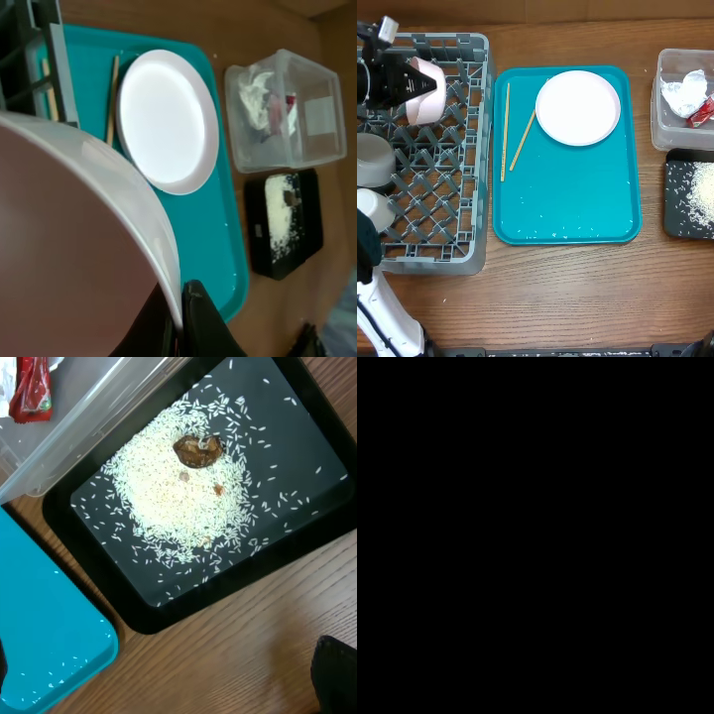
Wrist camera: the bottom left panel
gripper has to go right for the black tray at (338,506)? Yes.
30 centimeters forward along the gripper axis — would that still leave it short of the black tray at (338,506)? No.
